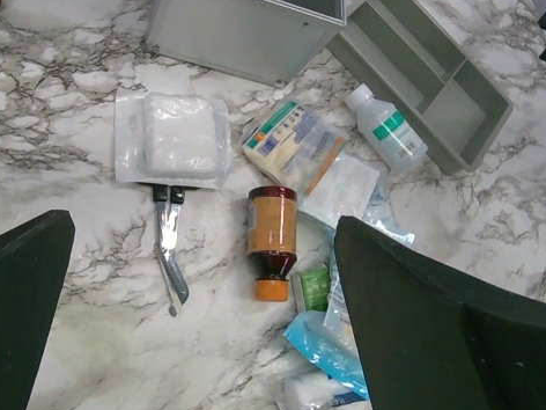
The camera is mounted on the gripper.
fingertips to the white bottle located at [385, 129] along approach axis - 26.0cm
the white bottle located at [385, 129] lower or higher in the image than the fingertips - higher
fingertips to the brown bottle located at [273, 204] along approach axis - 15.3cm
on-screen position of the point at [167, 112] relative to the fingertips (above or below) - above
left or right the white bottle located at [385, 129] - right
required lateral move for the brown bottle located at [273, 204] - right
